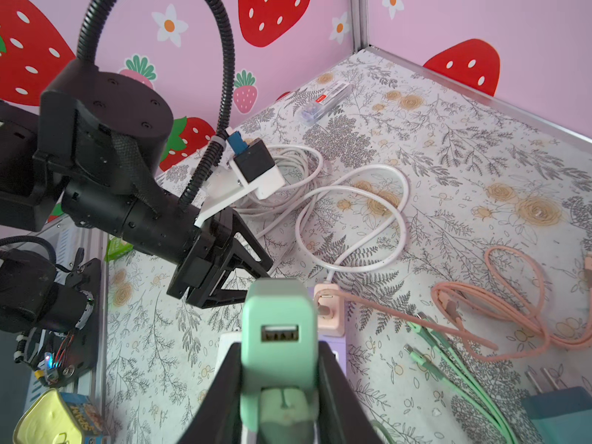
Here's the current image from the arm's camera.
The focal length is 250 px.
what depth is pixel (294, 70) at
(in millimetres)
Roughly 635 millimetres from the viewpoint.
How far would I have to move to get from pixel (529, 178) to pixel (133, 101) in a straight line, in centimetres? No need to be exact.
Approximately 45 centimetres.
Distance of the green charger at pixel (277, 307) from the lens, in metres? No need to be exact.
Around 0.08 metres.
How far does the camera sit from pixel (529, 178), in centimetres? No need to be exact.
34 centimetres or so.
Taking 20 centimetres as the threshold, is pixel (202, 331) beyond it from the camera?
Yes.
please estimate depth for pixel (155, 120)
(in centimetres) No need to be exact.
The camera is 17 centimetres from pixel (155, 120).
